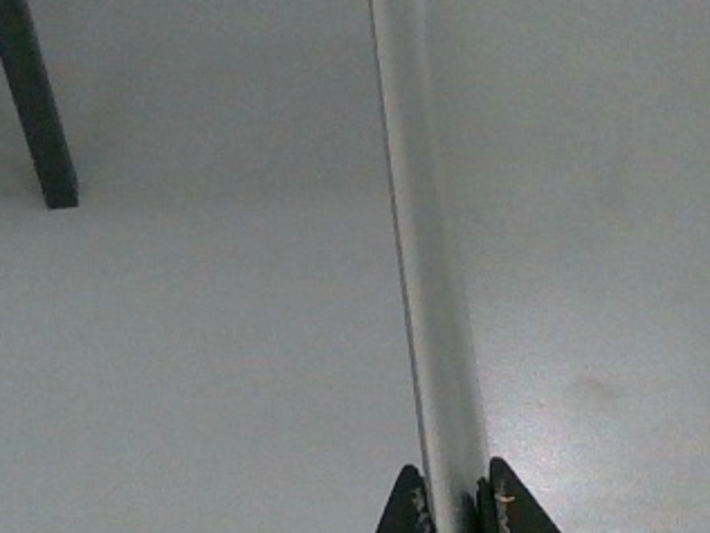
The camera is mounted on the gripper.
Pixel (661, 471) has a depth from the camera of 105 millimeters.
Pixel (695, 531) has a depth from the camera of 101 millimeters.
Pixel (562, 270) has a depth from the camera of 118 millimeters.
